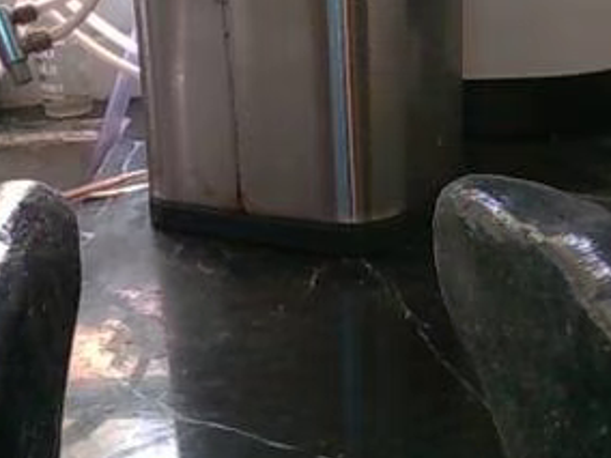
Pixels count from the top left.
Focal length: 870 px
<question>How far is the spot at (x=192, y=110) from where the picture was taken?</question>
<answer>12.8 inches</answer>
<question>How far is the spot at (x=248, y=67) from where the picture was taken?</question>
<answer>12.2 inches</answer>
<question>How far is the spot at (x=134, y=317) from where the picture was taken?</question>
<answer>10.9 inches</answer>
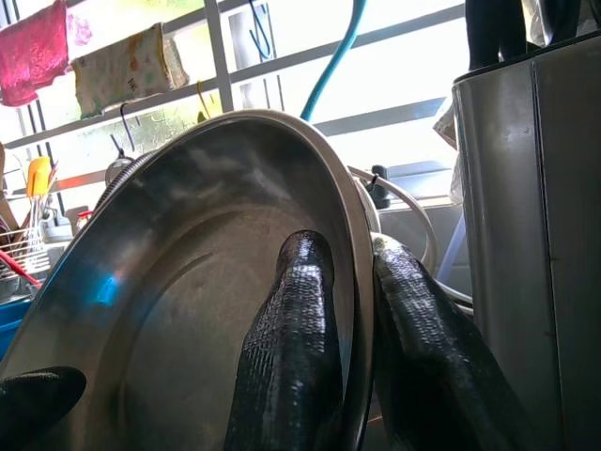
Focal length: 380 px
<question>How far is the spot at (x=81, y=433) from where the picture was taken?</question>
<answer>6.7 inches</answer>
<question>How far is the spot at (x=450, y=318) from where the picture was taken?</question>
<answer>2.6 inches</answer>
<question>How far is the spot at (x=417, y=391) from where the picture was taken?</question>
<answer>2.4 inches</answer>
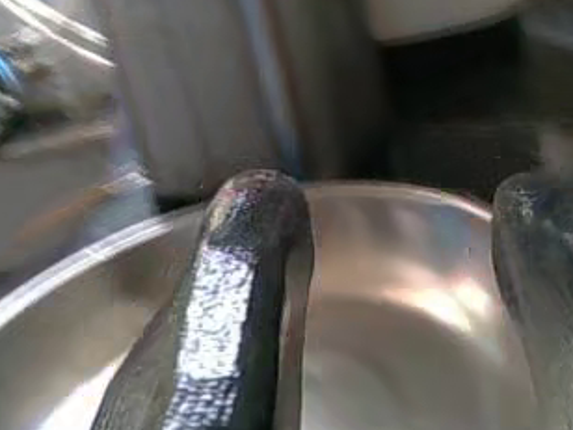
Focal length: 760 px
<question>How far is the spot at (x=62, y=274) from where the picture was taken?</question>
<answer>10.7 inches</answer>
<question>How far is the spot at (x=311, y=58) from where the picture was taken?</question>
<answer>12.9 inches</answer>
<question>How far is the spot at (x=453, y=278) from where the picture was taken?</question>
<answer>8.9 inches</answer>
